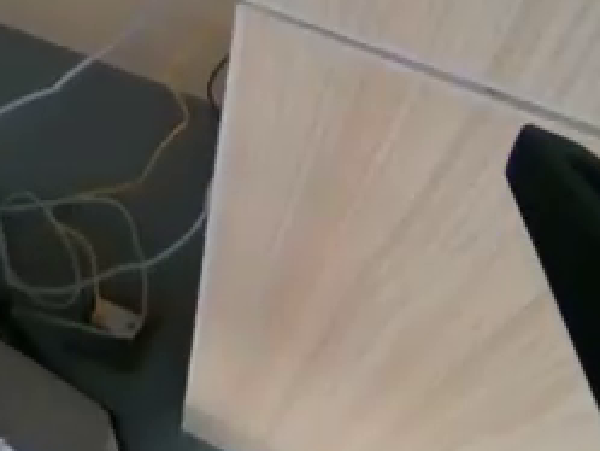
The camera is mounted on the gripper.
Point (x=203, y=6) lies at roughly 1.005 meters from the camera.
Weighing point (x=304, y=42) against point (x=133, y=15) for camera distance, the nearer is point (x=304, y=42).
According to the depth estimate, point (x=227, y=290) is 0.595 meters from the camera.
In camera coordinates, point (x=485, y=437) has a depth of 0.633 meters.
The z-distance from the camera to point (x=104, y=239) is 1.095 meters.
